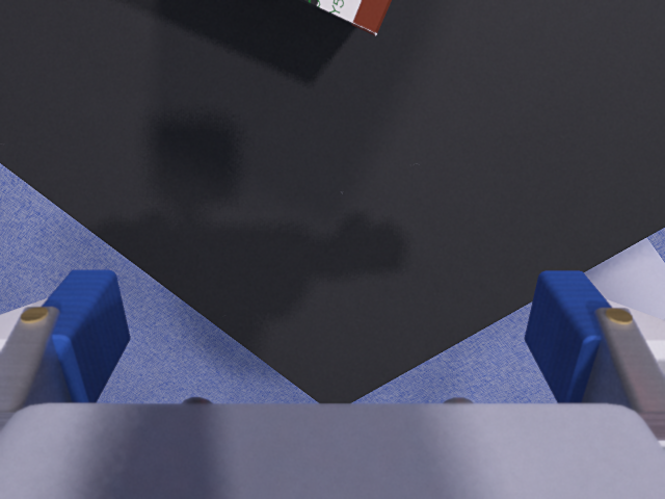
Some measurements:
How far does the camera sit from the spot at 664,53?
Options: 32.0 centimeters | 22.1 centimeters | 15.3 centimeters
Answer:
22.1 centimeters
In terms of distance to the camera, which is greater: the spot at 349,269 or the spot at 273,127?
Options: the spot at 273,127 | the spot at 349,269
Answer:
the spot at 349,269
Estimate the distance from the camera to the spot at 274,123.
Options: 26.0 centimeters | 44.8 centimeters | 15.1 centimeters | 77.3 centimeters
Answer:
26.0 centimeters
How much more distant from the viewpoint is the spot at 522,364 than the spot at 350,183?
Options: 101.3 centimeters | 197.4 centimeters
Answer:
101.3 centimeters
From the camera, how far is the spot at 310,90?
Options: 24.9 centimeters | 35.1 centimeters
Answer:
24.9 centimeters
